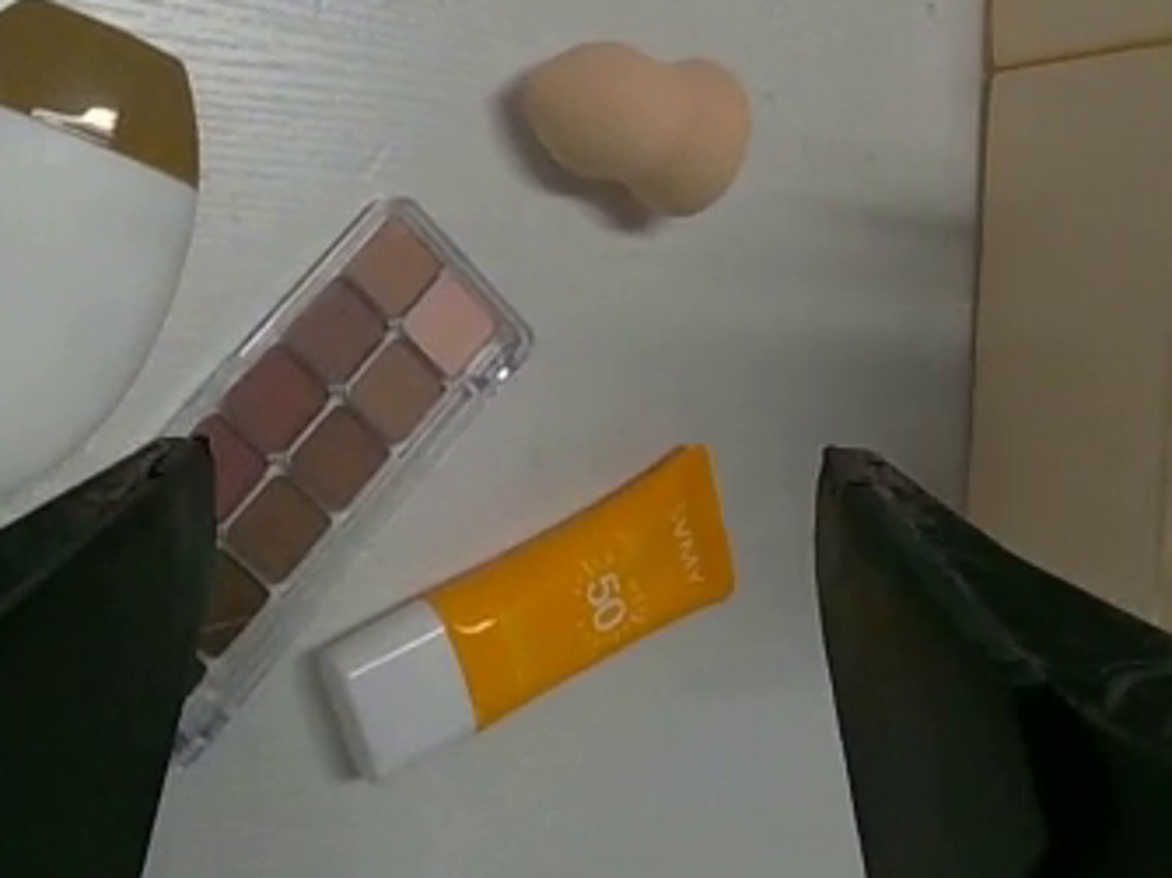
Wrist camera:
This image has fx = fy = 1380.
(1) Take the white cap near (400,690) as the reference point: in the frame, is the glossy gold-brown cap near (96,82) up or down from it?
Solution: up
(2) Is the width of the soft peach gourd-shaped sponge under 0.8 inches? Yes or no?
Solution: no
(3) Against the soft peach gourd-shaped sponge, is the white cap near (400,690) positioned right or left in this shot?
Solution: left
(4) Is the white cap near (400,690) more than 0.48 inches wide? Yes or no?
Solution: yes
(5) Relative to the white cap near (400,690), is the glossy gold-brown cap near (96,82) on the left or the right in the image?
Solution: left
